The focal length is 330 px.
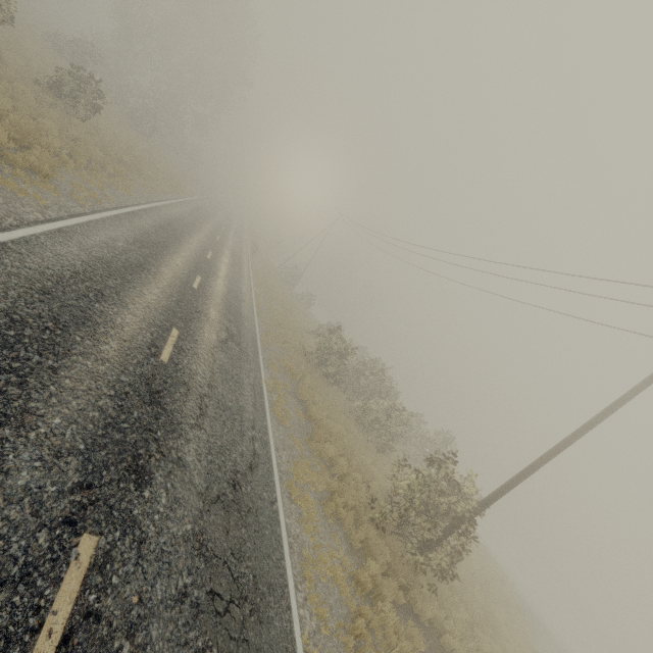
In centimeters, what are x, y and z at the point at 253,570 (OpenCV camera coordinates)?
(-117, 394, 526)

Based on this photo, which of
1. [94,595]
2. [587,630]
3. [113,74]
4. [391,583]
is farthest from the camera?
[587,630]

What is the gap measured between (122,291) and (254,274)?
20.6m

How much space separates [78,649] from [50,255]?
693cm

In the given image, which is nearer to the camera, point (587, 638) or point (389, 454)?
point (389, 454)

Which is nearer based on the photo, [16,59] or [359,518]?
[359,518]

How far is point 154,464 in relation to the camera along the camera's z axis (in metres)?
5.10

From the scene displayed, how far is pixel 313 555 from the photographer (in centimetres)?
717

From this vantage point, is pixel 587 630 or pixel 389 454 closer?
pixel 389 454

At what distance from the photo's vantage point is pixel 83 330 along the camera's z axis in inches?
236

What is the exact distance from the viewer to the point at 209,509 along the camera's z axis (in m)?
5.38

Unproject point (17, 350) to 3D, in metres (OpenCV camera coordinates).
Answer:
(-4.40, 0.34, 4.65)

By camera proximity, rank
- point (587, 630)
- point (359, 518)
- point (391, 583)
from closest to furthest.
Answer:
point (391, 583)
point (359, 518)
point (587, 630)

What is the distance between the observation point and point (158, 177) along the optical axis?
24688 millimetres

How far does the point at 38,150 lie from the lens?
1026 centimetres

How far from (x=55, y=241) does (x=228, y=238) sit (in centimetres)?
2277

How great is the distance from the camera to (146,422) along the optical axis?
557 cm

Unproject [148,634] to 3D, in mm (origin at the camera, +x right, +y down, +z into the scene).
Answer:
(-1894, 3272, 3473)

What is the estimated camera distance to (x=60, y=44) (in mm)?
25438
